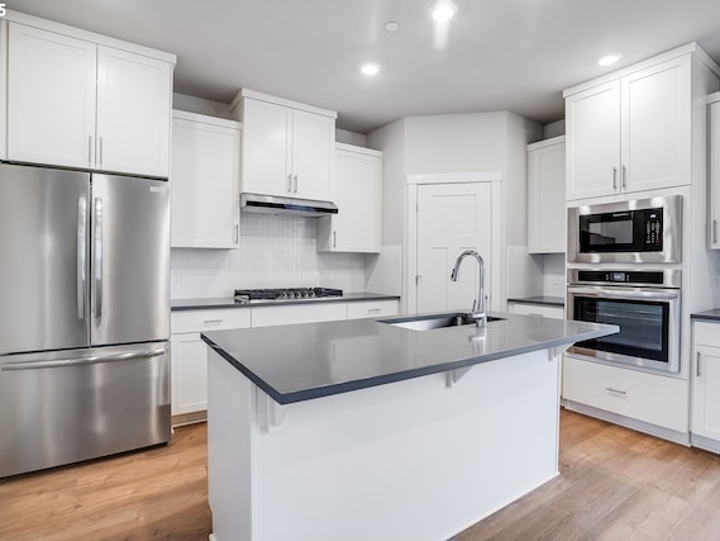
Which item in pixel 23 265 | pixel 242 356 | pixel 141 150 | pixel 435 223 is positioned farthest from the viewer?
pixel 435 223

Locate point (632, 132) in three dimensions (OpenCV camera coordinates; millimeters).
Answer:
(1950, -990, 2968)

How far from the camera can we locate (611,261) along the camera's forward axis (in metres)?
3.06

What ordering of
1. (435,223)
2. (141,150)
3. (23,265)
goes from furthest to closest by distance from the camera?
(435,223)
(141,150)
(23,265)

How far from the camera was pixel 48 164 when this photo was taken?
7.89ft

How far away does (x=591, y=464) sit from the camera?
248 centimetres

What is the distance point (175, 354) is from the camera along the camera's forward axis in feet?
9.55

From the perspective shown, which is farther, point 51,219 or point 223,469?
point 51,219

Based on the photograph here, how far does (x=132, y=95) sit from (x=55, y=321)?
151 cm

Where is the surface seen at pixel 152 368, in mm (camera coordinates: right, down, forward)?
(-1334, 625, 2602)

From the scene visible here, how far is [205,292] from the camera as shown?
3590 millimetres

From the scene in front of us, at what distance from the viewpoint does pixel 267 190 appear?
3508mm

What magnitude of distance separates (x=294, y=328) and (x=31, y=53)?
7.48 feet

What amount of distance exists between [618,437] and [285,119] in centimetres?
357

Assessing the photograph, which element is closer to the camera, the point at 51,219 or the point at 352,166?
the point at 51,219

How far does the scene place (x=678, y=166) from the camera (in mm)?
2736

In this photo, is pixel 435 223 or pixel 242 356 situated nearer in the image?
pixel 242 356

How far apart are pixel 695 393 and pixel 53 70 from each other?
4.49 metres

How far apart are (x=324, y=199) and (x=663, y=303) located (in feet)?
8.99

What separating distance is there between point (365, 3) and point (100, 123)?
1784 millimetres

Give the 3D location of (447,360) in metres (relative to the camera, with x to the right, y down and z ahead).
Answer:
(0.28, 0.29, 1.33)

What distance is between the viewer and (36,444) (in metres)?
2.26

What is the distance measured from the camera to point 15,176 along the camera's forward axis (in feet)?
7.15
